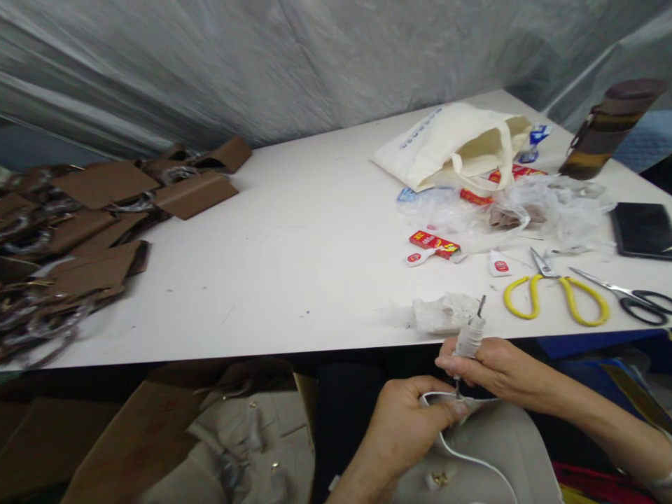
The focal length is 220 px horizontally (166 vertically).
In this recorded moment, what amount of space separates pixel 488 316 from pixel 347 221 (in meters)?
0.44

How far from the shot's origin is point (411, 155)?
0.60 meters

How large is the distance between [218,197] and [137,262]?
373mm

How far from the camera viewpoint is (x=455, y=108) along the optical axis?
0.55 m

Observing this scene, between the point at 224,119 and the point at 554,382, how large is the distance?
5.119ft

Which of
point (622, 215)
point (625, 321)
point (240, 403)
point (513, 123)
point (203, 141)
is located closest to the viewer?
point (625, 321)

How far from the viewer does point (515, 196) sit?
14.33 inches

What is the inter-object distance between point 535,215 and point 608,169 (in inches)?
11.14

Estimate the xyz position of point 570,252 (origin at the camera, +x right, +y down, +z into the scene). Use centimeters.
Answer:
(41.3, 0.2, 31.1)

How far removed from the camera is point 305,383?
0.52 metres

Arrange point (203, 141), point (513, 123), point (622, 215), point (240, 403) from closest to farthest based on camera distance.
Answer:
point (622, 215), point (513, 123), point (240, 403), point (203, 141)

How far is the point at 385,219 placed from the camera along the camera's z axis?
544 millimetres

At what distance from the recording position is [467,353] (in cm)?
20.1

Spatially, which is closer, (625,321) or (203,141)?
(625,321)

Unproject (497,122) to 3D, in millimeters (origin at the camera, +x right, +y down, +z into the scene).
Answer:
(377, -403, 451)

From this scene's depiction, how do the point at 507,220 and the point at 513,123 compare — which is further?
the point at 513,123

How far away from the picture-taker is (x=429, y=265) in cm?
40.7

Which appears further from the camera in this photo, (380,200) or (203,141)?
(203,141)

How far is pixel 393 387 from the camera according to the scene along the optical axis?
0.24 m

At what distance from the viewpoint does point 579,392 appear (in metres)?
0.16

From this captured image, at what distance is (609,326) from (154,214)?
1.33 m

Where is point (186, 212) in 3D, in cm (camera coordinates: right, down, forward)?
(-49.9, -18.2, 91.6)

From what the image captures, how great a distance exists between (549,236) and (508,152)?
0.29 m
